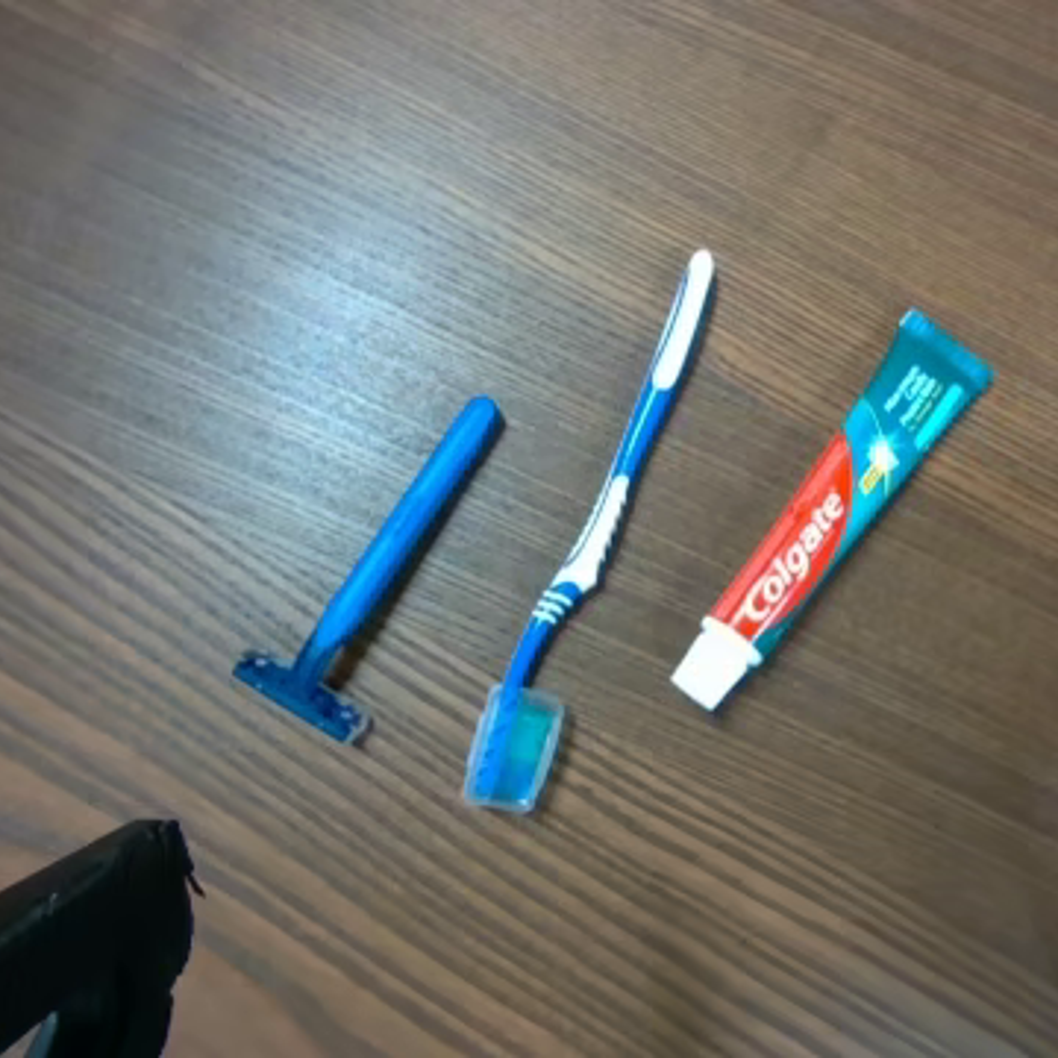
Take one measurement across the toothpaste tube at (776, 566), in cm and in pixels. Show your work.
Physical size ≈ 14.4 cm
Edge pixels: (680, 689), (955, 340)
Size in pixels = √((955 - 680)² + (689 - 340)²) = 444 px
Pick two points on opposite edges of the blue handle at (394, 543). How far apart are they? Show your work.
Physical size ≈ 10.5 cm
Edge pixels: (297, 686), (493, 400)
Size in pixels = √((493 - 297)² + (686 - 400)²) = 347 px
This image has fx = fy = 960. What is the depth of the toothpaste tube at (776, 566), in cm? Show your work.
Depth = focal length · physical size / size in pixels = 960 · 14.4 / 444 = 31.1 cm
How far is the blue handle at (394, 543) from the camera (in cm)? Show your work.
Depth = focal length · physical size / size in pixels = 960 · 10.5 / 347 = 29.0 cm
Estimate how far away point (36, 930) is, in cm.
7.2
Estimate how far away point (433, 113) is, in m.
0.320
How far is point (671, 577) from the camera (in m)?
0.304
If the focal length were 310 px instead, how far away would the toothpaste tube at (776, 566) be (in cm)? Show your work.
Depth = focal length · physical size / size in pixels = 310 · 14.4 / 444 = 10.1 cm
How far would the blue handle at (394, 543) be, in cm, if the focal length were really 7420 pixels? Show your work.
Depth = focal length · physical size / size in pixels = 7420 · 10.5 / 347 = 224.5 cm
